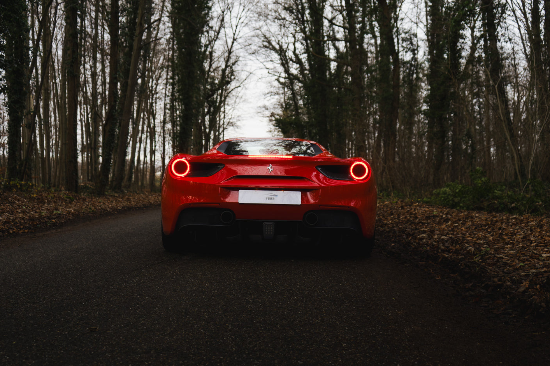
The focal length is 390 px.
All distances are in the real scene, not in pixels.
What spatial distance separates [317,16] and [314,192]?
16.7 m

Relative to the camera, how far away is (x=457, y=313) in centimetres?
248

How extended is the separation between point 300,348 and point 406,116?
19372 millimetres

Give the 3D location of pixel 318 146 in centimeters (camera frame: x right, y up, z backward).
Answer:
(52, 43, -455)

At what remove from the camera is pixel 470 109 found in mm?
16044

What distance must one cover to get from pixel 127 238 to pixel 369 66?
12626 millimetres

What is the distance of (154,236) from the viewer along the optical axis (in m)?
5.51

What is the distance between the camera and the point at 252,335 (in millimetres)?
2040

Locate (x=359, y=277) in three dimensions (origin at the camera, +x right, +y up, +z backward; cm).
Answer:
(71, -80, -326)

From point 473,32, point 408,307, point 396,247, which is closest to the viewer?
point 408,307

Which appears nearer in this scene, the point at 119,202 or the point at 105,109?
the point at 119,202

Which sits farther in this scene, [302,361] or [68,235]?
[68,235]

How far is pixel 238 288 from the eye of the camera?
287cm

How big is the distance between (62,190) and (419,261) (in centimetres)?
1356

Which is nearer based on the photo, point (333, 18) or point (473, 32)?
point (473, 32)

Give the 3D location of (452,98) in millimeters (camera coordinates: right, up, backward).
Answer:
(5941, 2822, -12945)

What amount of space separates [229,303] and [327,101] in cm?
1834

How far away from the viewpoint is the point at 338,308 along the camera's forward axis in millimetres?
2492

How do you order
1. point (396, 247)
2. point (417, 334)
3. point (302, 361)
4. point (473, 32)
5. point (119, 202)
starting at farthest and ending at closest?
1. point (119, 202)
2. point (473, 32)
3. point (396, 247)
4. point (417, 334)
5. point (302, 361)

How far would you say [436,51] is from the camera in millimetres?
13455

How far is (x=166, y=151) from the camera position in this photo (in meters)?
29.9

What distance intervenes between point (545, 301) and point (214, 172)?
275 cm

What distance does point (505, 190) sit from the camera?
8.72 metres
